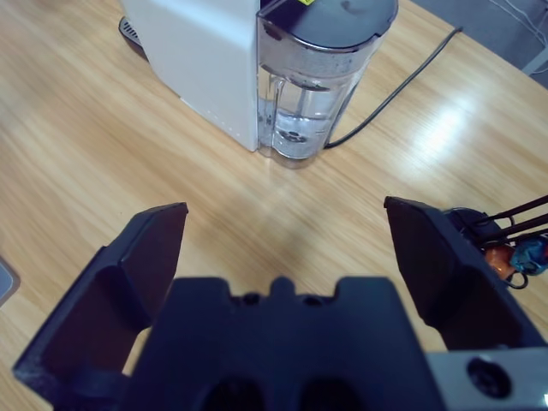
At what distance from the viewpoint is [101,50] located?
0.352 m

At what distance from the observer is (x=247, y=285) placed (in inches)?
10.76

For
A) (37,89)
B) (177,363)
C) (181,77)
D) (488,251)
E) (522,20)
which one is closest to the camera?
(177,363)

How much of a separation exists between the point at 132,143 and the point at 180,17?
0.162 metres

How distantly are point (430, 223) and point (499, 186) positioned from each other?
14.09 inches

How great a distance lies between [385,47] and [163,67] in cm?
33.5

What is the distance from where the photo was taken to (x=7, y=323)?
0.240m

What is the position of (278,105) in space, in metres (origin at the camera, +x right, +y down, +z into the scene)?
(-0.002, -0.102, 0.231)

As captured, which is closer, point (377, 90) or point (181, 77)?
point (181, 77)

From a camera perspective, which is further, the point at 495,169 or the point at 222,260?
the point at 495,169

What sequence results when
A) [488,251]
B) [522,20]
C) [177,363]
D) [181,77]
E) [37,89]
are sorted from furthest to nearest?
[522,20], [37,89], [181,77], [488,251], [177,363]

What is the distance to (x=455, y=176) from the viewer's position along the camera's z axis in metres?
0.340

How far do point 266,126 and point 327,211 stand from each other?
0.121 m

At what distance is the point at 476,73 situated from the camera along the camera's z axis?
1.325 ft

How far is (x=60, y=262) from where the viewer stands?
0.263 m

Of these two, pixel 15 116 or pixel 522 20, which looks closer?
pixel 15 116

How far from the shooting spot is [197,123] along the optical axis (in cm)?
33.0

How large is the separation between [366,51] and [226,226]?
0.209m

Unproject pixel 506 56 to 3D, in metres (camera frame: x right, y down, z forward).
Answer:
(1.416, -1.015, 1.536)

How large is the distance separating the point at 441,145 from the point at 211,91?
12.22 inches

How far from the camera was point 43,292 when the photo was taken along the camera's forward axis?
0.829 ft

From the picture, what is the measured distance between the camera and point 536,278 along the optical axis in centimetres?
30.6

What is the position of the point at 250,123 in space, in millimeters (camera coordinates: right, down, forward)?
(-32, -99, 268)
